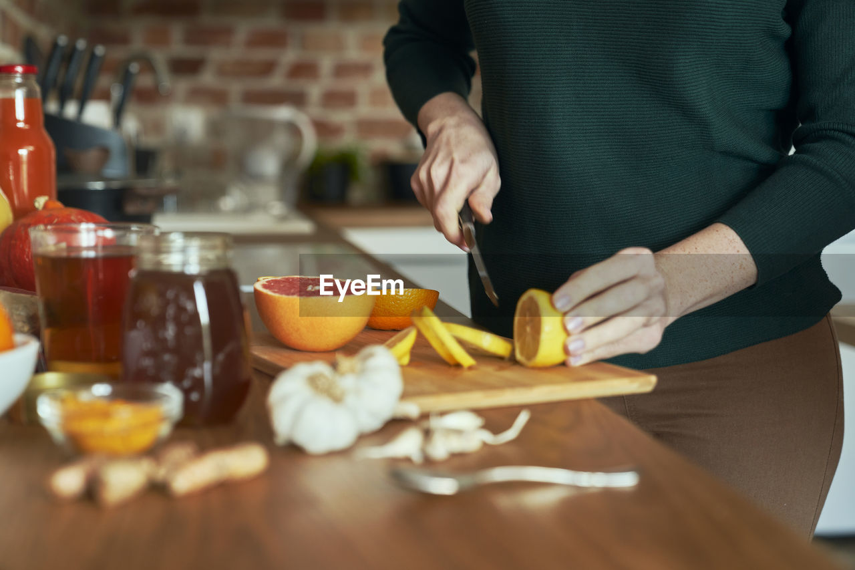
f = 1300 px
Query: Let's figure out how wide the glass jar of honey at <187, 325> is. Give it in mm.
Result: 82
Query: How much distance lies between the glass jar of honey at <187, 325> and the metal spoon at <505, 476>, point to point in mm?
Result: 242
Query: I'm curious how long the grapefruit half at <310, 313> is. Give it in mm.
Result: 95
Query: What's the depth of the brown trousers at <757, 418> in this frame in mm?
Result: 1262
